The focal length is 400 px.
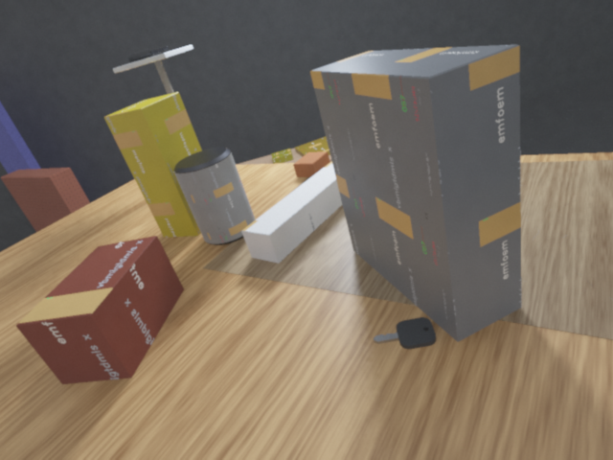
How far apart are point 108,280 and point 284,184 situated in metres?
0.35

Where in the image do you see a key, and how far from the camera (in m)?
[411,333], 0.305 m

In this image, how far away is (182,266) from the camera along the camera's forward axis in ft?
1.64

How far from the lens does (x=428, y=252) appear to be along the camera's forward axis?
277 millimetres

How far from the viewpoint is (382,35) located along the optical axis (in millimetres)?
2649

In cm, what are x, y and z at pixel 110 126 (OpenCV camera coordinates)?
(-25.1, -13.4, 51.4)

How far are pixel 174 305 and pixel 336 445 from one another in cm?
24.6

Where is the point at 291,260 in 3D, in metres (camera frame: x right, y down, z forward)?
(-0.017, 0.034, 0.447)

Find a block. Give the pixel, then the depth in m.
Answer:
(311, 164), 0.635 m

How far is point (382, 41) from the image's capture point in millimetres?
2665

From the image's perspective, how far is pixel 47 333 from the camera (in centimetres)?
33.0

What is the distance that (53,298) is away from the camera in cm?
35.4

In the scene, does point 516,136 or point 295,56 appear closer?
point 516,136

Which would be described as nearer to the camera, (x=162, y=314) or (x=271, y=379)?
(x=271, y=379)

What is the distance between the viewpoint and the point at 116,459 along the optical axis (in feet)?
0.92

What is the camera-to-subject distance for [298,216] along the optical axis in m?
0.47

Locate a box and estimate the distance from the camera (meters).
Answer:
(294,218), 0.460 meters

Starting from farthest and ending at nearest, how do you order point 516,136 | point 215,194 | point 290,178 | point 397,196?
1. point 290,178
2. point 215,194
3. point 397,196
4. point 516,136

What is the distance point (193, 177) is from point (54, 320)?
0.21 metres

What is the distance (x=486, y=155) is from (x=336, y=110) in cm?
13.1
